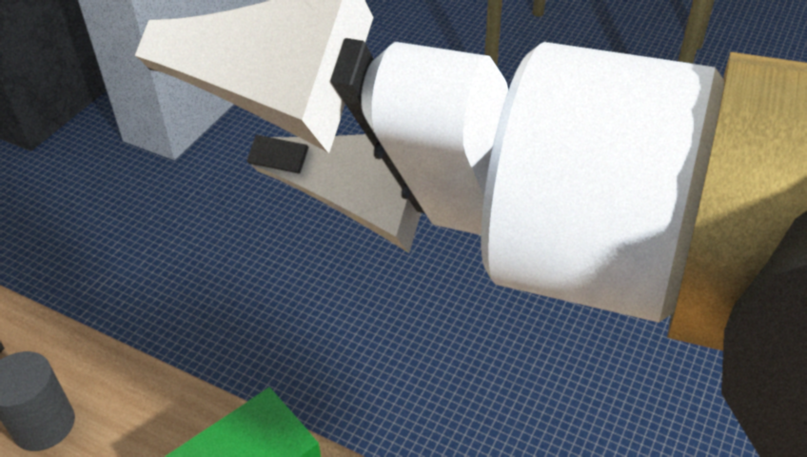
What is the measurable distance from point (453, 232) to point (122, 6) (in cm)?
71.4

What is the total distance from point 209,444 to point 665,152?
37.1 centimetres

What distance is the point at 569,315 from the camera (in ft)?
4.859

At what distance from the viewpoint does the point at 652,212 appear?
8.13 inches

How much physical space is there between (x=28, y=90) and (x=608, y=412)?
1.263 metres

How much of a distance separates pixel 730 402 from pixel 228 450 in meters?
0.347

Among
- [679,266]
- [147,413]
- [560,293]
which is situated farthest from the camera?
[147,413]

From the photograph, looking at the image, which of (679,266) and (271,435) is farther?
(271,435)

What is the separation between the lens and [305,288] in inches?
60.28

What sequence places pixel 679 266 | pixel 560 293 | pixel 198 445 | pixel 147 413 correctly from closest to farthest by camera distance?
1. pixel 679 266
2. pixel 560 293
3. pixel 198 445
4. pixel 147 413

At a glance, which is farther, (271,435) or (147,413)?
(147,413)

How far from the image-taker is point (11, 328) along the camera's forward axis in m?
0.636

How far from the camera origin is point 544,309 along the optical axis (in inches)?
58.68

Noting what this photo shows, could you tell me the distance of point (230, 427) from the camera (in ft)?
1.672

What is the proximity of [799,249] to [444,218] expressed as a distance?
120mm

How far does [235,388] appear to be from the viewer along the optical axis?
138.8 cm

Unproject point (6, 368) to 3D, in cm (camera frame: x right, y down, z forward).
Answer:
(-24.9, 8.8, 54.7)

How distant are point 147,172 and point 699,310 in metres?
1.654

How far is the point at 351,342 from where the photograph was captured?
1448 millimetres

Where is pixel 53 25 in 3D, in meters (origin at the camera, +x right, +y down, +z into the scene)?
(-0.698, -0.405, 1.741)

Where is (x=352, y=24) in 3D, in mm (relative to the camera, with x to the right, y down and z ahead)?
(-13, -52, 220)

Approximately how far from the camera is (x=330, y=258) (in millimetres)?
1581
